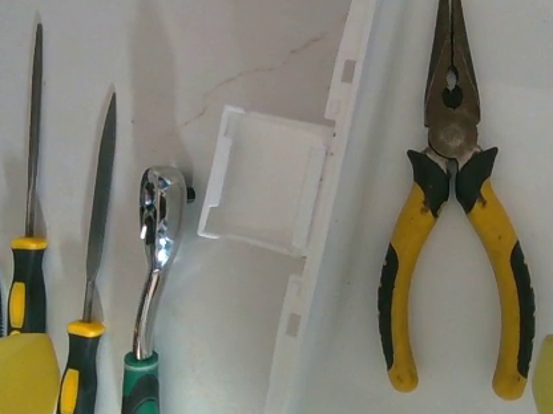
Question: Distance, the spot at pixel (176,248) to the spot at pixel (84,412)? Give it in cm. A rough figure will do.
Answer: Around 9 cm

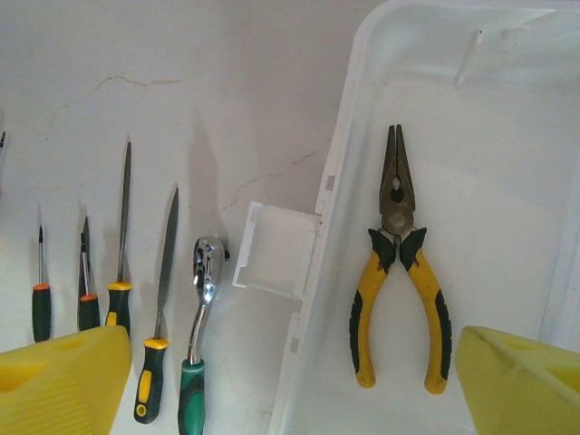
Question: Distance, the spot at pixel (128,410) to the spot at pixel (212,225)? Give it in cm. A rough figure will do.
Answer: Around 16 cm

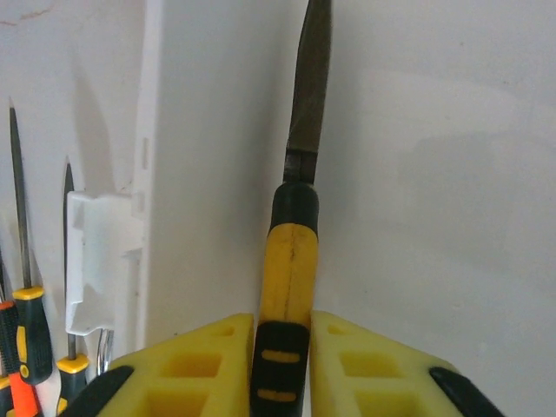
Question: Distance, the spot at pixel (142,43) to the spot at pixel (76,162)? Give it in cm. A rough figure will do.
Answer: Around 8 cm

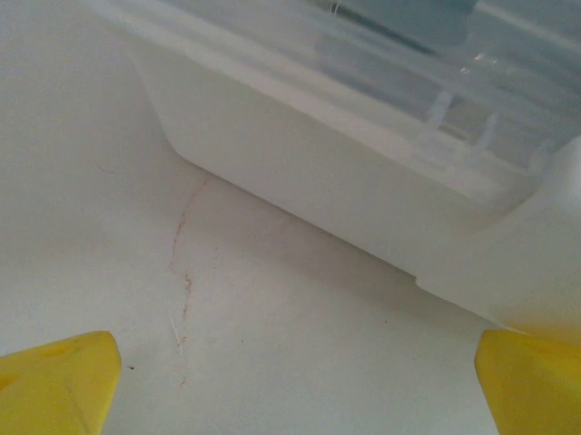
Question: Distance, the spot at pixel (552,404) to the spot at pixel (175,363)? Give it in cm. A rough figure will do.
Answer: Around 10 cm

